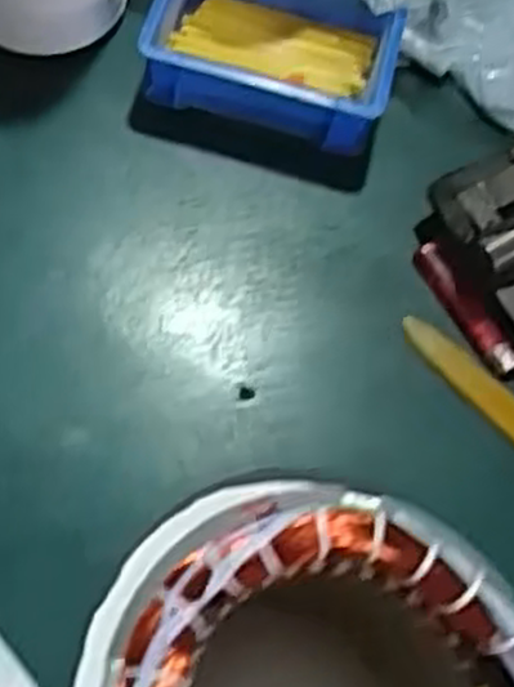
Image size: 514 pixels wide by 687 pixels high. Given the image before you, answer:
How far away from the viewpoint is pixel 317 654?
497 millimetres

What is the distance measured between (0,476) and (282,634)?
0.158 m

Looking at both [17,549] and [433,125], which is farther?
[433,125]

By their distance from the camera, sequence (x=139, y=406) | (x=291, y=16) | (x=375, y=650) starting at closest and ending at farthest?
(x=375, y=650)
(x=139, y=406)
(x=291, y=16)

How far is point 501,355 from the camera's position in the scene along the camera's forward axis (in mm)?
555

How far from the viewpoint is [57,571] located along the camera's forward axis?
0.524 m

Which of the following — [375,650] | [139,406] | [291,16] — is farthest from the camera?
[291,16]

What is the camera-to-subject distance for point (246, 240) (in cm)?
57.6

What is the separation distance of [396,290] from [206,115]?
15.1cm

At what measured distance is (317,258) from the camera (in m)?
0.578

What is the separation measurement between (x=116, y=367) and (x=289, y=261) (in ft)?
0.381

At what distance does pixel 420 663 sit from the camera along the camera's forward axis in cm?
47.6

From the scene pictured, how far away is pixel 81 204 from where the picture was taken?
57.3cm

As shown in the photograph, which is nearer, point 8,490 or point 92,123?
point 8,490

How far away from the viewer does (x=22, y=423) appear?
1.708 ft

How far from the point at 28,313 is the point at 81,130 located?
11.9 centimetres

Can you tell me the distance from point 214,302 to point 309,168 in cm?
10.4

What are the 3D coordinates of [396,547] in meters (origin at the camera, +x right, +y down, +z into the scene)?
(0.045, 0.065, 0.345)

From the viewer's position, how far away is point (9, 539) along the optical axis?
52.1cm

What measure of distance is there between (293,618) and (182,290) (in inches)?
7.00

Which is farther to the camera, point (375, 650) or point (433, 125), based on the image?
point (433, 125)

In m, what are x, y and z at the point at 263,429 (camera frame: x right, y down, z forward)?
(0.003, 0.044, 0.545)

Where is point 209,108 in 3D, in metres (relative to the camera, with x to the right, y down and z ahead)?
(-0.028, -0.139, 0.583)
